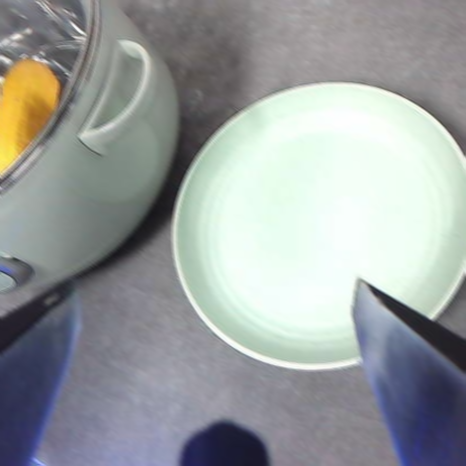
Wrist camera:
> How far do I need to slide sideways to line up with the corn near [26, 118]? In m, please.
0.146 metres left.
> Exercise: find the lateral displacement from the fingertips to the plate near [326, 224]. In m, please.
0.077 metres right.
